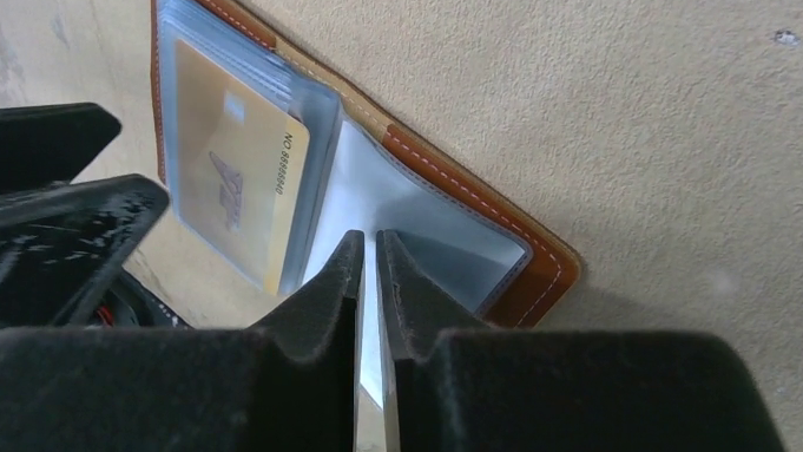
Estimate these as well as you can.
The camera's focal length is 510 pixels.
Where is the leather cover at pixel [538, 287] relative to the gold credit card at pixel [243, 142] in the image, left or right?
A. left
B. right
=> B
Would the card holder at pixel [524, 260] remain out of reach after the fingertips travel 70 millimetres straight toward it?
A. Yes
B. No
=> B
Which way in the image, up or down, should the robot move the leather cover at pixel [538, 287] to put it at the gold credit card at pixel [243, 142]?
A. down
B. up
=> B
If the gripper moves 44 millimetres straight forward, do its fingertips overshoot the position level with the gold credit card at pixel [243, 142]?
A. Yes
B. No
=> A
